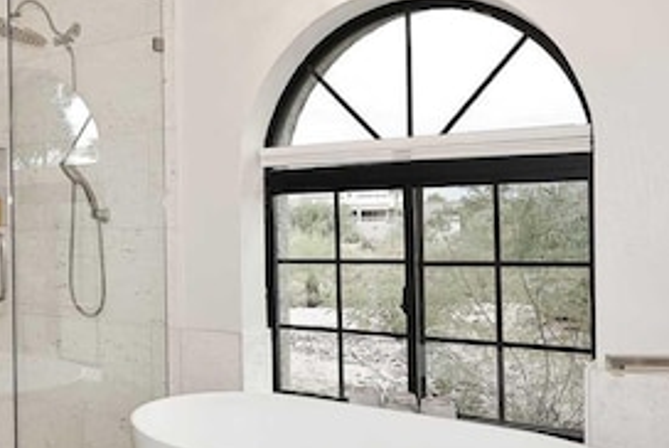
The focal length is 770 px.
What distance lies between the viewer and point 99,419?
3.11m

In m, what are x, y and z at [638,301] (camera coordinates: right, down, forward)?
(0.90, 0.24, 2.61)

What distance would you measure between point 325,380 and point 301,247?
58 centimetres

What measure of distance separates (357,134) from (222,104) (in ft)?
1.93

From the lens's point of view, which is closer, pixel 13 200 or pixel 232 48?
pixel 13 200

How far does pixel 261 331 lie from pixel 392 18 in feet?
4.62

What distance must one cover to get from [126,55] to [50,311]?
116cm

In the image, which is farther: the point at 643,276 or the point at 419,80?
the point at 419,80

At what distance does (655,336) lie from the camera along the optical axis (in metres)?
2.60

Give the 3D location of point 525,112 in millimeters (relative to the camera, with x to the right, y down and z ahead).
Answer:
(661, -409, 2988)

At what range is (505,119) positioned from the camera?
9.89 ft

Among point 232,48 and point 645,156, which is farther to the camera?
point 232,48

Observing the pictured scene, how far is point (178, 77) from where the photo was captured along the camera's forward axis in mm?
3364

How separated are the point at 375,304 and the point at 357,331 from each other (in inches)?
5.5

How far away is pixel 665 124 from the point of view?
2.57m

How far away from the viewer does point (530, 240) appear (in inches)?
116

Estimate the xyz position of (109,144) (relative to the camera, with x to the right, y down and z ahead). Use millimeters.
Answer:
(-961, -343, 3141)

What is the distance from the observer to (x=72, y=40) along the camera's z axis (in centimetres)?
300

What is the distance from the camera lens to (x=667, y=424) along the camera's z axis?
256 cm

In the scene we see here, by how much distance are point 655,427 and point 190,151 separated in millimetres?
2001

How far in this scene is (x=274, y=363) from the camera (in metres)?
3.43
